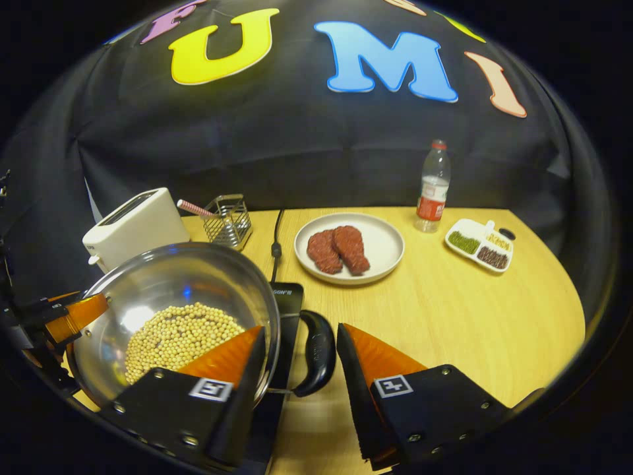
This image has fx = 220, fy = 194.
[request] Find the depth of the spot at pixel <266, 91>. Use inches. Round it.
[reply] The camera is 15 in from the spot at pixel <266, 91>.
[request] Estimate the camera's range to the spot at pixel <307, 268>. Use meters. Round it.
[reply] About 0.34 m from the camera.
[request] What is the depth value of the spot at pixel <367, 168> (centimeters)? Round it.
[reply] Its depth is about 50 cm.
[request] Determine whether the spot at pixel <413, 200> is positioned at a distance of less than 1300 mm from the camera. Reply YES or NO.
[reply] YES.
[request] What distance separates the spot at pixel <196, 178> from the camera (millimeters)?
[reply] Roughly 517 mm.
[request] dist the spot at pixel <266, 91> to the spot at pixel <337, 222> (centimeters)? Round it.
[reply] 41 cm
